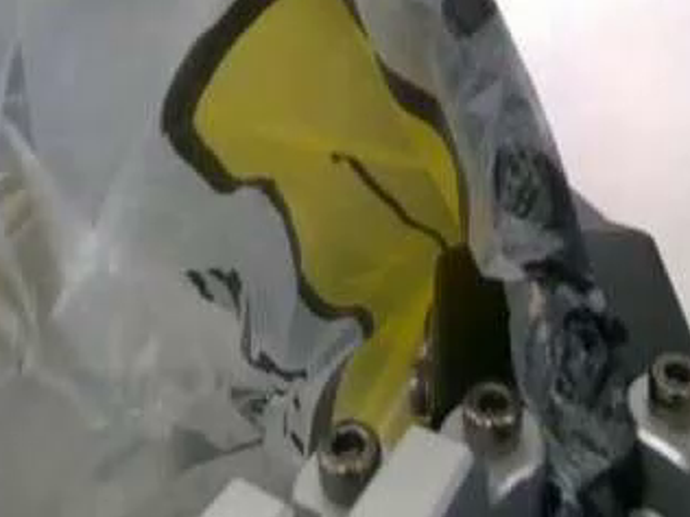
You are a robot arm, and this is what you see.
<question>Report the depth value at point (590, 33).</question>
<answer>Close to 436 millimetres.</answer>
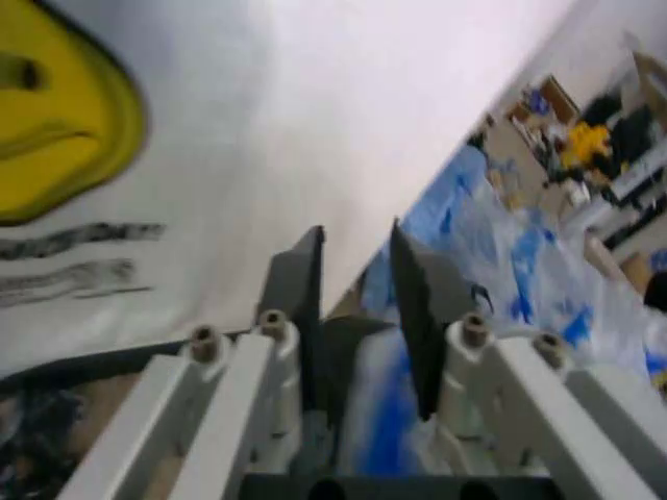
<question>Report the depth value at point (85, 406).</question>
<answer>Close to 456 millimetres.</answer>
